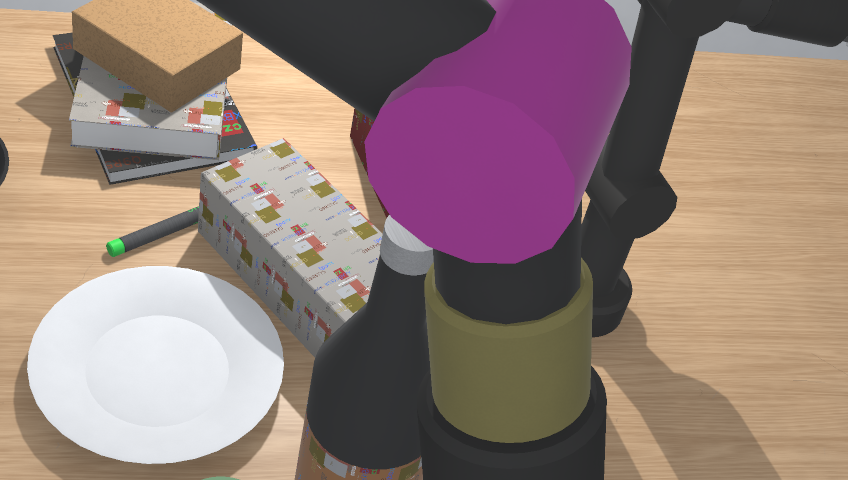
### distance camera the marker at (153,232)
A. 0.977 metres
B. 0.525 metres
A. 0.977 metres

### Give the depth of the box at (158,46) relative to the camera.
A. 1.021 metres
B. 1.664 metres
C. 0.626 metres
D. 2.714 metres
A. 1.021 metres

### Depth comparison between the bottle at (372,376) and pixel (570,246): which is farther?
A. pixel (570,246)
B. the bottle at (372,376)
B. the bottle at (372,376)

